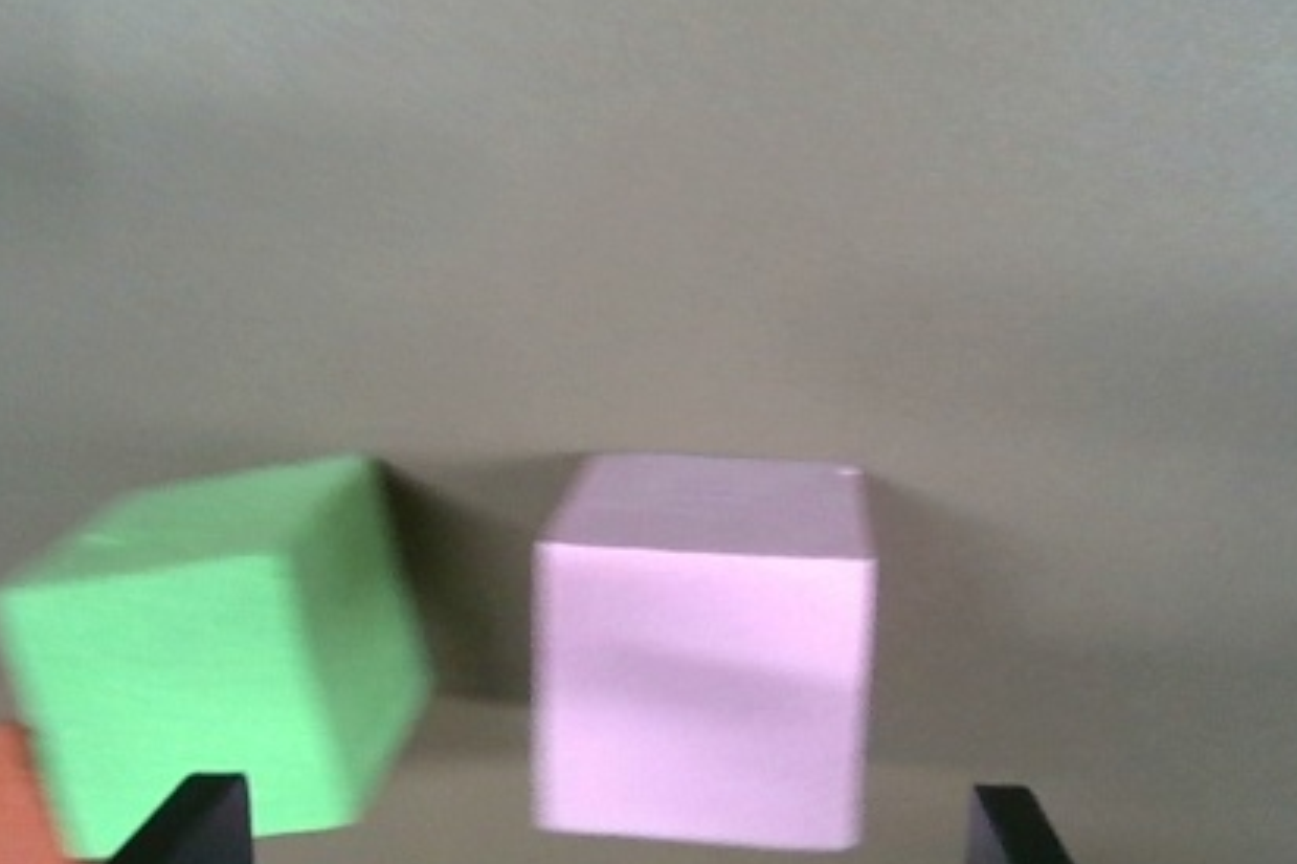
Q: Based on the image, is the green block located at column 211, row 648 more than 0.049 m across?
A: yes
Q: Moving the green block located at column 211, row 648 toward the pink block located at column 705, row 648: is that a move to the left or to the right in this view?
A: right
Q: Do you think the pink block located at column 705, row 648 is too wide for the gripper fingers if they open to 0.1 m?
A: no
